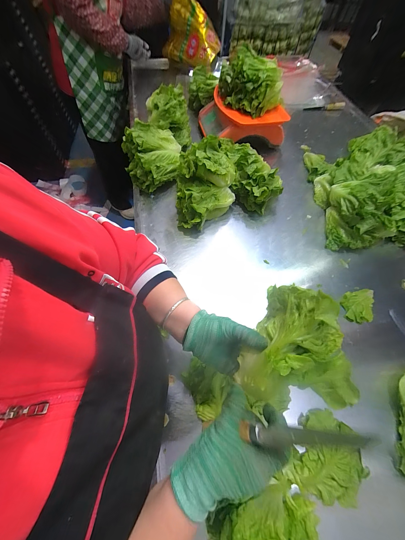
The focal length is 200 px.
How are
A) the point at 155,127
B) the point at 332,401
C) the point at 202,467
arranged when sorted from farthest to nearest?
1. the point at 155,127
2. the point at 332,401
3. the point at 202,467

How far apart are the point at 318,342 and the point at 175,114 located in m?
0.856

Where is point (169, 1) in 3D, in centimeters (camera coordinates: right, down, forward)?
(-17.1, -137.9, 104.6)

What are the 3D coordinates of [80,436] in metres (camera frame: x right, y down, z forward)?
(-0.101, 0.138, 0.169)

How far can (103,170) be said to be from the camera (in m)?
1.703

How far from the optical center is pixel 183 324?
307 millimetres

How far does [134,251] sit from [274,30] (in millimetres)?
2384

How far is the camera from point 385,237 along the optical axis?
0.622 m

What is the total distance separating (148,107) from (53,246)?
887 millimetres

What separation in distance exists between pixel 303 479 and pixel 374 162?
3.003 feet

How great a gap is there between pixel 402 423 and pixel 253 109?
3.121 feet

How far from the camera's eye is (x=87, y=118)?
45.51 inches

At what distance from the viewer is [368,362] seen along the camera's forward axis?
502mm

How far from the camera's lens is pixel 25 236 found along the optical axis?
0.165m

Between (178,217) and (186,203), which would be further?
(178,217)

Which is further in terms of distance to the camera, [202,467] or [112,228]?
[112,228]

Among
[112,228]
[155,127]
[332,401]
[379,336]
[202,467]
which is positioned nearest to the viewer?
[202,467]

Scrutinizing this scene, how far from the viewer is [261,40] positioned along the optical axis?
1.734m

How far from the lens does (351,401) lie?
228mm

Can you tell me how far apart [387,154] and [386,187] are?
0.299 metres

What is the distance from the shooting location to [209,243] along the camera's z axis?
1.940 feet

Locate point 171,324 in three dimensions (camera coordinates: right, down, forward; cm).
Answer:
(-4.7, 8.4, 31.1)

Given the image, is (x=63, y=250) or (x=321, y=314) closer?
(x=63, y=250)
